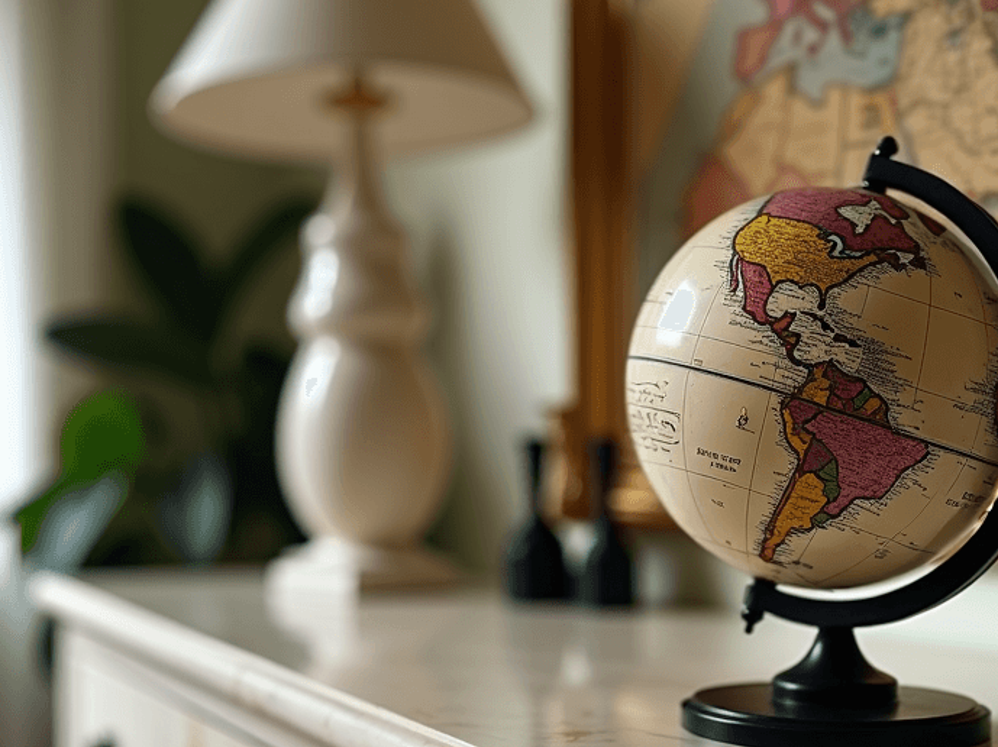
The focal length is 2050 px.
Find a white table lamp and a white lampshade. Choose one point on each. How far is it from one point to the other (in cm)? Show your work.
White table lamp: pixel (346, 104), depth: about 169.9 cm
White lampshade: pixel (338, 36), depth: about 158.1 cm
Gap in the image plane: about 2.9 cm
Depth gap = 169.9 - 158.1 = 11.8 cm
Distance = sqrt(gap in the image plane^2 + depth gap^2) = sqrt(2.9^2 + 11.8^2) = 12.2 cm
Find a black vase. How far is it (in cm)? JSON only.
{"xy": [607, 540], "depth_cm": 151.8}
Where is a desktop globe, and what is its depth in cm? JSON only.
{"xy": [845, 435], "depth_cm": 97.5}
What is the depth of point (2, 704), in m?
2.452
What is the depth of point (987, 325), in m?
0.984
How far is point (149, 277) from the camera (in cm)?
241.0
